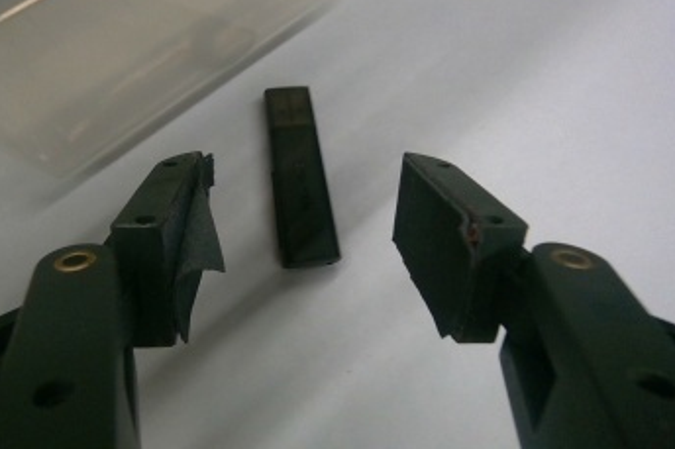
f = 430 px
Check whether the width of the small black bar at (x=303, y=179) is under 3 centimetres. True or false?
True.
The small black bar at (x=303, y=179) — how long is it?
6.0 centimetres.
